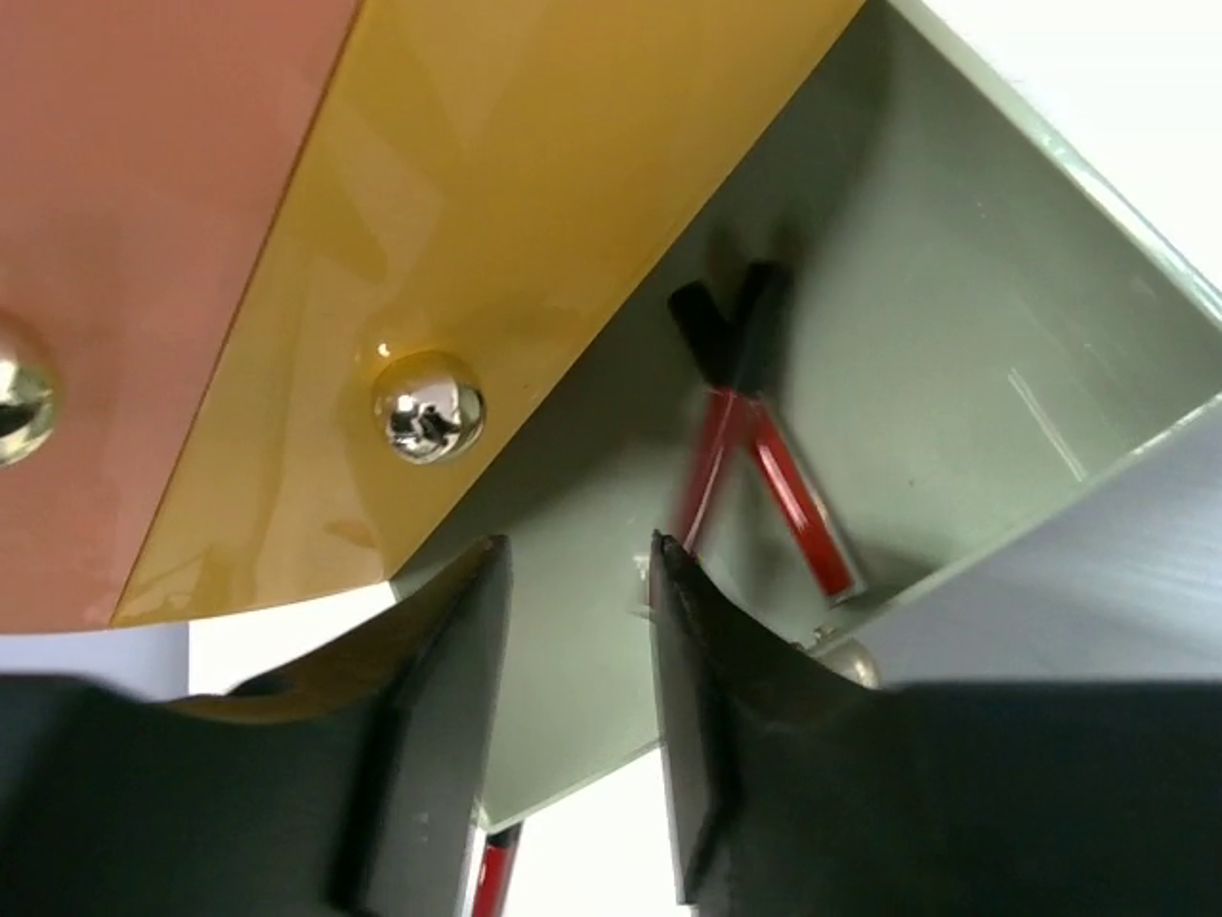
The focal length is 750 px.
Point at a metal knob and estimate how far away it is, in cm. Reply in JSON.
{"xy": [426, 396], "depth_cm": 14.6}
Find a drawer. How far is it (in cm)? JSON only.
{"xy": [155, 119], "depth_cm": 8.8}
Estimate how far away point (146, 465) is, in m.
0.139
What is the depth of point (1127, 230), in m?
0.107
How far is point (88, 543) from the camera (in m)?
0.153
